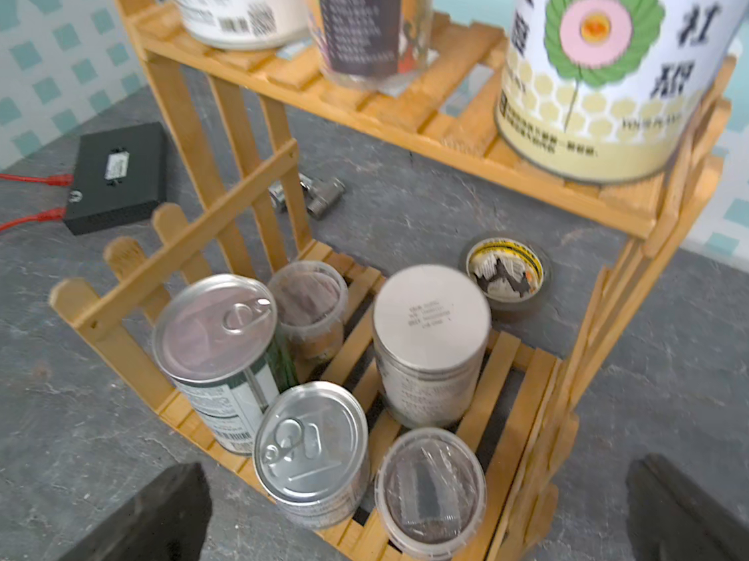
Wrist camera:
depth at the flower-labelled tin at (214, 342) ... 28 cm.
the flower-labelled tin at (214, 342) estimated length ... 9 cm.
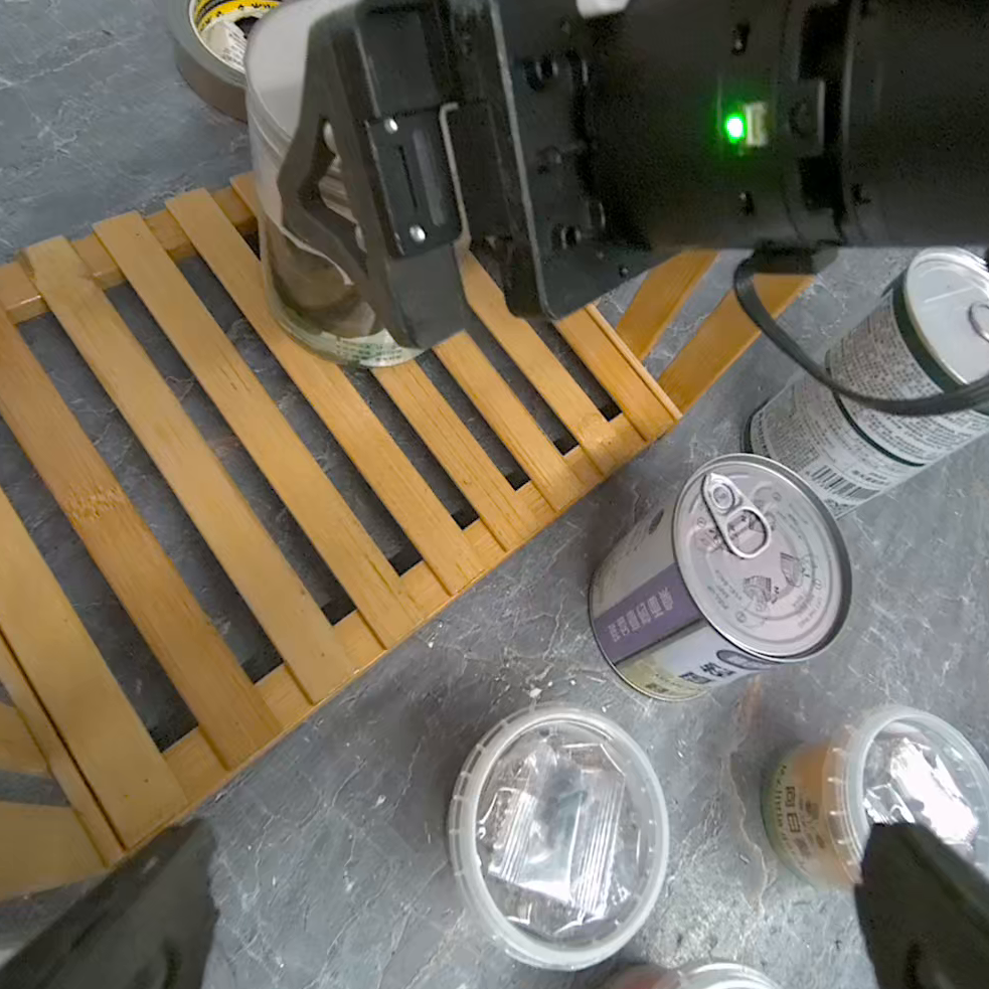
depth at the white-lidded jar at (556, 817) ... 21 cm.
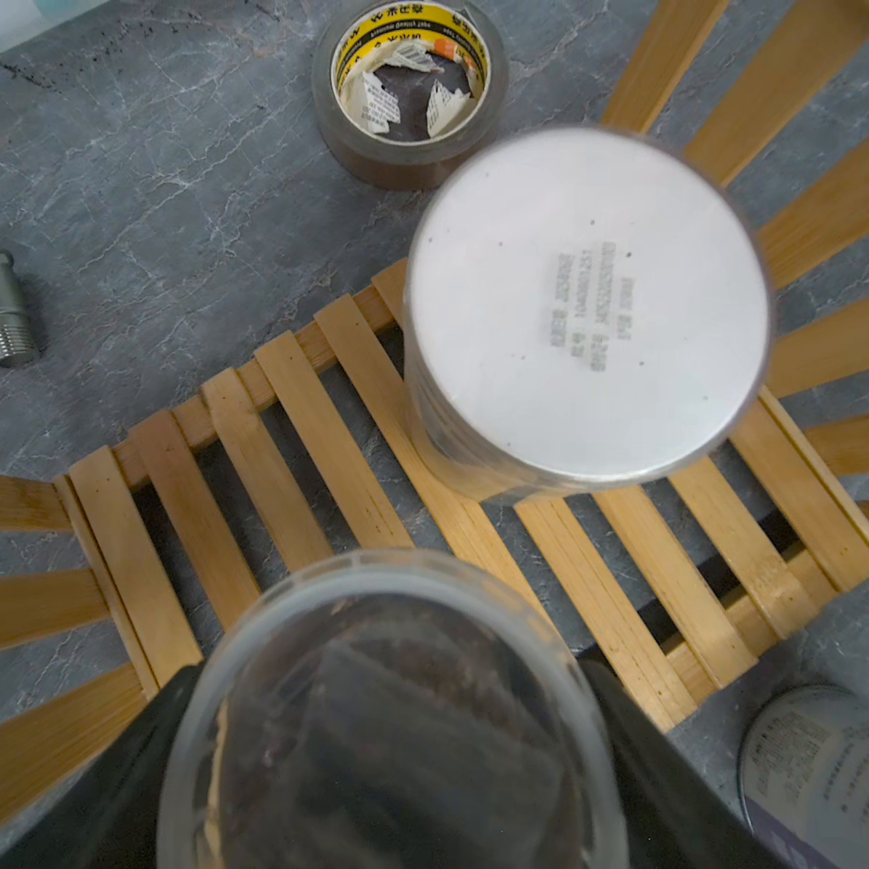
depth at the white-lidded jar at (592, 322) ... 11 cm.
